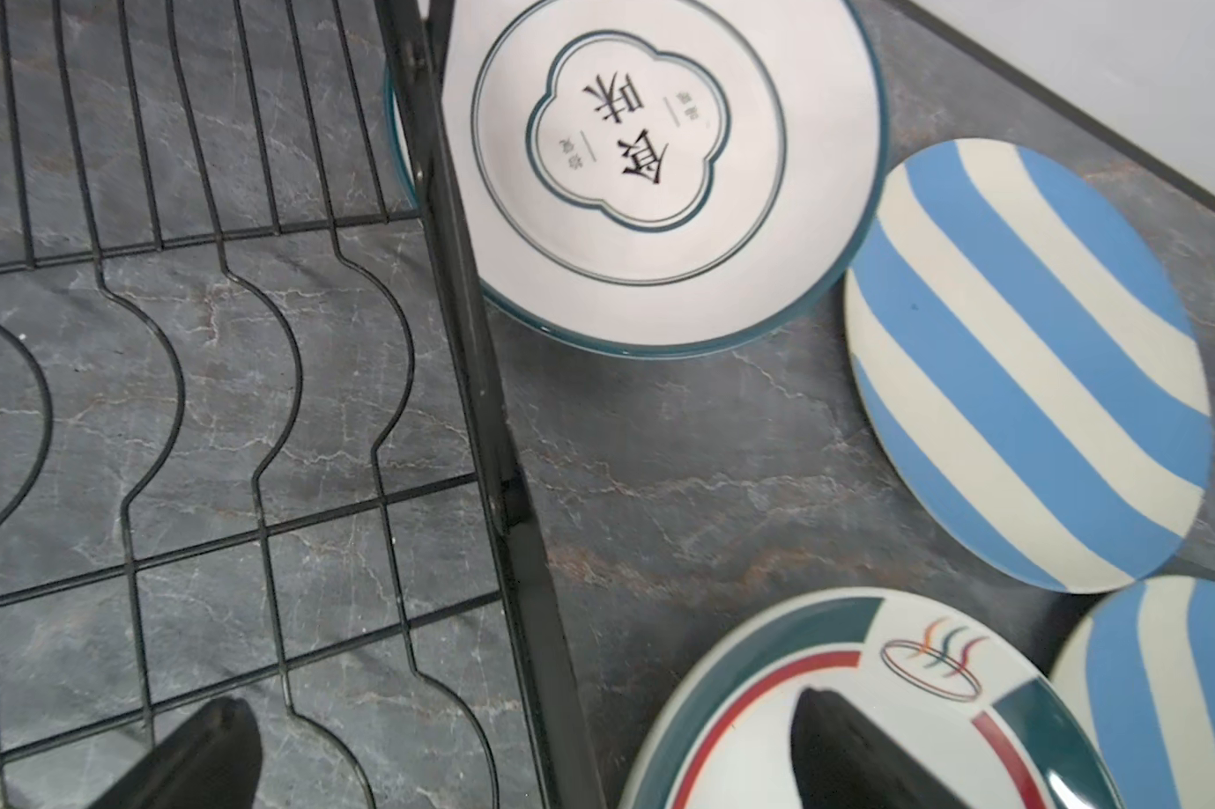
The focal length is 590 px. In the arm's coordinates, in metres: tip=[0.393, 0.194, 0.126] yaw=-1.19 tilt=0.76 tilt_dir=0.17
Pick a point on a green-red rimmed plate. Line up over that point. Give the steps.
Green-red rimmed plate: pixel (750, 775)
Spot straight below the gripper: (462, 643)
Gap right in the picture ≈ 0.105 m
Gap up in the picture ≈ -0.043 m
Picture right, in the arm's axes = (cos(yaw), sin(yaw)) = (cos(-1.19), sin(-1.19)) = (0.372, -0.928)
Picture up, in the arm's axes = (-sin(yaw), cos(yaw)) = (0.928, 0.372)
Move = gap right × picture right + gap up × picture up = 0.105 × (0.372, -0.928) + (-0.043) × (0.928, 0.372) = (-0.001, -0.113) m
Goal = tip + move = (0.393, 0.194) + (-0.001, -0.113) = (0.392, 0.081) m
Distance to move = √((-0.001)² + (-0.113)²) = 0.113 m
Already lined up (within 0.02 m)? 0.113 ≥ 0.02, so no
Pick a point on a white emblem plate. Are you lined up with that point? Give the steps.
White emblem plate: pixel (648, 117)
Spot straight below the gripper: (462, 643)
Gap right in the picture ≈ 0.074 m
Gap up in the picture ≈ 0.203 m
Picture right, in the arm's axes = (cos(yaw), sin(yaw)) = (cos(-1.19), sin(-1.19)) = (0.372, -0.928)
Picture up, in the arm's axes = (-sin(yaw), cos(yaw)) = (0.928, 0.372)
Move = gap right × picture right + gap up × picture up = 0.074 × (0.372, -0.928) + 0.203 × (0.928, 0.372) = (0.216, 0.007) m
Goal = tip + move = (0.393, 0.194) + (0.216, 0.007) = (0.609, 0.201) m
Distance to move = √(0.216² + 0.007²) = 0.216 m
Lined up (within 0.02 m)? 0.216 ≥ 0.02, so no
